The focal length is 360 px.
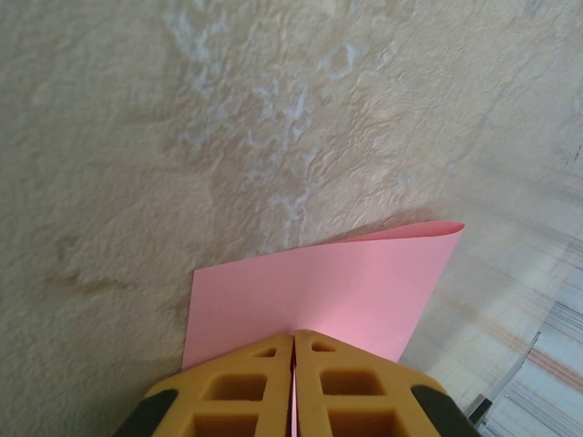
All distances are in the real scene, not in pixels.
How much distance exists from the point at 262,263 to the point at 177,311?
0.75 inches

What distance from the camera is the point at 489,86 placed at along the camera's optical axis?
0.340 feet

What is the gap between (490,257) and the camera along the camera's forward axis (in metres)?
0.187

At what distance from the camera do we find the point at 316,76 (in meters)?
0.061

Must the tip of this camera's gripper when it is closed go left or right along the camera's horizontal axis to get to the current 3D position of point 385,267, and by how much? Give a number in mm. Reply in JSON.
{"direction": "right", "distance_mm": 28}

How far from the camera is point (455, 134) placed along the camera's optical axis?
0.103 m

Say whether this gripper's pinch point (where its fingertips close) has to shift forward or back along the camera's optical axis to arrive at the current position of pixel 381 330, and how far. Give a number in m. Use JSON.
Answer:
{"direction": "forward", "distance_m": 0.033}

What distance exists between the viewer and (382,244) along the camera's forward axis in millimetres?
99

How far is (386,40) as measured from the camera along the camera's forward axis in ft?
0.224

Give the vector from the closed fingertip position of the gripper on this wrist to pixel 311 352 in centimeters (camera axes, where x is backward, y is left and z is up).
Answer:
(1.7, -0.4, 0.5)

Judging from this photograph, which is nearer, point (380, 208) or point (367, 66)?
point (367, 66)

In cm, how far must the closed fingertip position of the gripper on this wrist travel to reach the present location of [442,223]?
6.7

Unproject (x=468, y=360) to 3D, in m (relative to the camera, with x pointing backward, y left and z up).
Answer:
(-0.285, -0.147, -0.117)

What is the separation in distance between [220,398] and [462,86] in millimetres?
96

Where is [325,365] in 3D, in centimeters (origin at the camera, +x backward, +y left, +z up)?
(-7.2, -0.8, -3.0)

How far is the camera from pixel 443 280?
0.153 meters

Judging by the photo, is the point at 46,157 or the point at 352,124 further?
the point at 352,124

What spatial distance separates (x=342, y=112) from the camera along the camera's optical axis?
0.069 metres

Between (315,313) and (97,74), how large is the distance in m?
0.074

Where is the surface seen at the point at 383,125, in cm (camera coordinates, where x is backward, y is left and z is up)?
(-7.9, -2.2, 2.0)

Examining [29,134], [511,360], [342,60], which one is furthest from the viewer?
[511,360]

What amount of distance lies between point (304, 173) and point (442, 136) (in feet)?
0.167

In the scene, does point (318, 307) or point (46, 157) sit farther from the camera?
point (318, 307)

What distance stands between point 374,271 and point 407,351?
0.084m

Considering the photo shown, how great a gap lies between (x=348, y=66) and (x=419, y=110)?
30 mm

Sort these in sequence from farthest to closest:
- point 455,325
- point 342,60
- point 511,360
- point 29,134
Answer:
1. point 511,360
2. point 455,325
3. point 342,60
4. point 29,134

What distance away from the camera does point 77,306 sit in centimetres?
5.2
